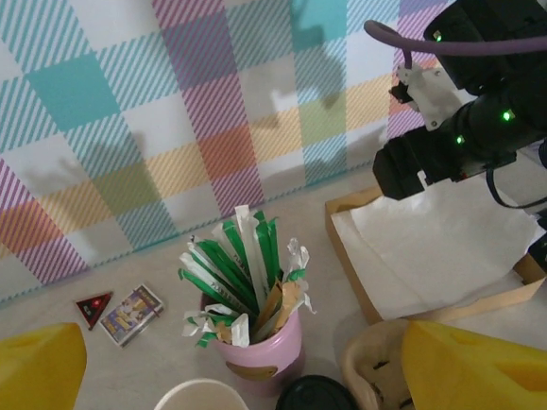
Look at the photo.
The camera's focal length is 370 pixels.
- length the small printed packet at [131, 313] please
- 3.5 inches
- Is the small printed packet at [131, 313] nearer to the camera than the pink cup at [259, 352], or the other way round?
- the pink cup
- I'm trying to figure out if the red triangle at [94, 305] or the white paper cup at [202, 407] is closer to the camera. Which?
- the white paper cup
